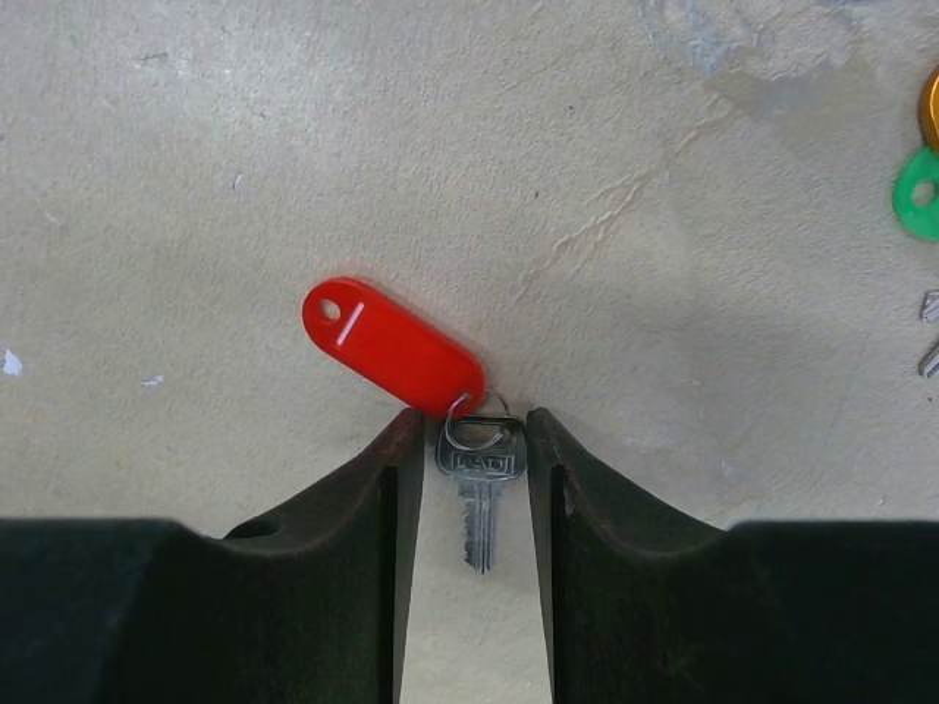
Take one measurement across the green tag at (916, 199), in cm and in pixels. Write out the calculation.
Physical span ≈ 1.8 cm
Opposite edges: (916, 154), (916, 235)
Span in pixels = 235 - 154 = 81 px
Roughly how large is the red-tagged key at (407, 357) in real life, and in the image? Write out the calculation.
Physical span ≈ 4.9 cm
Opposite edges: (310, 295), (479, 403)
Span in pixels = sqrt((479 - 310)^2 + (403 - 295)^2) = 201 px
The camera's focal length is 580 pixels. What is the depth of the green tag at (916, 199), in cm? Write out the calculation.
Distance from the camera = focal length * physical span / span in pixels = 580 * 1.8 / 81 = 12.9 cm
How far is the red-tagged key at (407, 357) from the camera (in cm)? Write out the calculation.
Distance from the camera = focal length * physical span / span in pixels = 580 * 4.9 / 201 = 14.1 cm
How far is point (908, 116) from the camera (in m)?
0.123
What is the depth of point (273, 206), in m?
0.133
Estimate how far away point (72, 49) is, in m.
0.121
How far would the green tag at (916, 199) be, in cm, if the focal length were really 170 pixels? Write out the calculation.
Distance from the camera = focal length * physical span / span in pixels = 170 * 1.8 / 81 = 3.8 cm
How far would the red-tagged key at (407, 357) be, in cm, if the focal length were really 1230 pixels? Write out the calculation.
Distance from the camera = focal length * physical span / span in pixels = 1230 * 4.9 / 201 = 30.0 cm
